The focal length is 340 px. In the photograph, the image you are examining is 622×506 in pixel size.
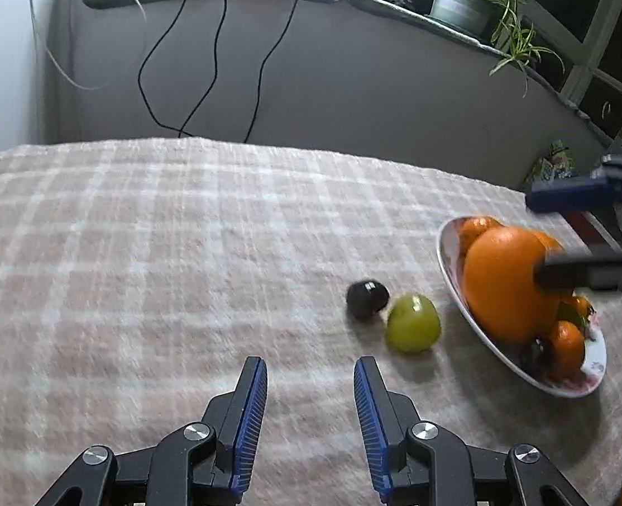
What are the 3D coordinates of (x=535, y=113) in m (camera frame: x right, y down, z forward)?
(0.599, -0.387, 0.724)

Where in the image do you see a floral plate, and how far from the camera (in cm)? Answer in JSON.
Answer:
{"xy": [566, 384], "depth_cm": 16.8}

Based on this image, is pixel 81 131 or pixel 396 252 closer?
pixel 396 252

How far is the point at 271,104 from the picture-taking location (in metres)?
0.588

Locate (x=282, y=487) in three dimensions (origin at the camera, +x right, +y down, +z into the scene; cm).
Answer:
(-1.2, 9.9, 12.2)

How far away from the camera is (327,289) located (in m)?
0.219

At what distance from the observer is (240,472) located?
0.226ft

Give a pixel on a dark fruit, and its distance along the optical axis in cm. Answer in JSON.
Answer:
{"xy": [367, 298], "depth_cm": 19.9}

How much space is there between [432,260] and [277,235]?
0.424 ft

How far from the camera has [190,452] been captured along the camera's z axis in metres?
0.068

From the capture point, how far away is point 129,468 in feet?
0.206

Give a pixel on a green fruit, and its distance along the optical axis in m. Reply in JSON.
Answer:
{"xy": [413, 322], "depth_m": 0.186}

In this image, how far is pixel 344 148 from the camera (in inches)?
27.25

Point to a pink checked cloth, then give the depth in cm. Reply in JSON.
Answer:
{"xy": [139, 254], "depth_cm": 19.8}

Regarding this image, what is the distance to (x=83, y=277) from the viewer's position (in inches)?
6.77

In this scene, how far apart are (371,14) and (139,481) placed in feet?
2.176

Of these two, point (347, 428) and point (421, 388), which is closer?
point (347, 428)

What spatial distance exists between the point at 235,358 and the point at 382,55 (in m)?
0.605

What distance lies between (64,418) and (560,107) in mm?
1135

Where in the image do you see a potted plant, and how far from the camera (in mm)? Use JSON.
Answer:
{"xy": [462, 8], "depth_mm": 555}

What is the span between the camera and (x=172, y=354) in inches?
6.20

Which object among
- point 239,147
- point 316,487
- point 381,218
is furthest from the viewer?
point 239,147
